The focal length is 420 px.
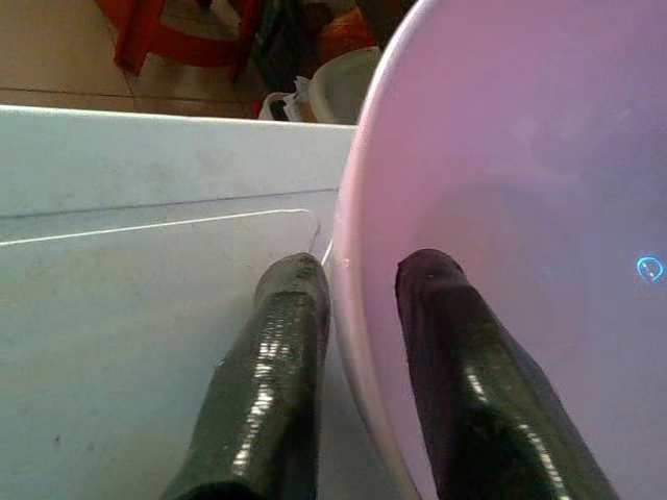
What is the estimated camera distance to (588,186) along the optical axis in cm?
14.8

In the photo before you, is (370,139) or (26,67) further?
(26,67)

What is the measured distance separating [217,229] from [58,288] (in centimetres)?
3.6

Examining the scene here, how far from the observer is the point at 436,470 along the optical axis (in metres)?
0.07

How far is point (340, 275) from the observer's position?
0.276 ft

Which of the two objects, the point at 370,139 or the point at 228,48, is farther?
the point at 228,48

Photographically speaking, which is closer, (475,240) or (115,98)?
(475,240)

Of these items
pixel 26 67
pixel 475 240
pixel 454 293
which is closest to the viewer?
pixel 454 293

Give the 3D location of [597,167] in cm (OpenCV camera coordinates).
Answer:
(9.3, -2.6, 14.5)

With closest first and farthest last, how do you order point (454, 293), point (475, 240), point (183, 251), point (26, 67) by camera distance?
point (454, 293), point (183, 251), point (475, 240), point (26, 67)

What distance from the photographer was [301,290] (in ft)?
0.26

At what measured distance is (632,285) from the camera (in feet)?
0.49

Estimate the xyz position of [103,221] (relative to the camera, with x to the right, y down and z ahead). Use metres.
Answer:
(-0.048, -0.005, 0.089)

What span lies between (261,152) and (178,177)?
25mm

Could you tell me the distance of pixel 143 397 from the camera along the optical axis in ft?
0.27

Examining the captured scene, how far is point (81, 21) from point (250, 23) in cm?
39.4

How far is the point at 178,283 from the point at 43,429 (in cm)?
3.5

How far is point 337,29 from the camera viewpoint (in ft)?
3.41

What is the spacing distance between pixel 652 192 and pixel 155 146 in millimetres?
158

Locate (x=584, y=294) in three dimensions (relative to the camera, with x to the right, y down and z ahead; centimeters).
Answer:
(9.2, 1.9, 15.2)

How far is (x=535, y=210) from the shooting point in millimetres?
148

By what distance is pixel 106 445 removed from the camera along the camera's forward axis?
76 millimetres
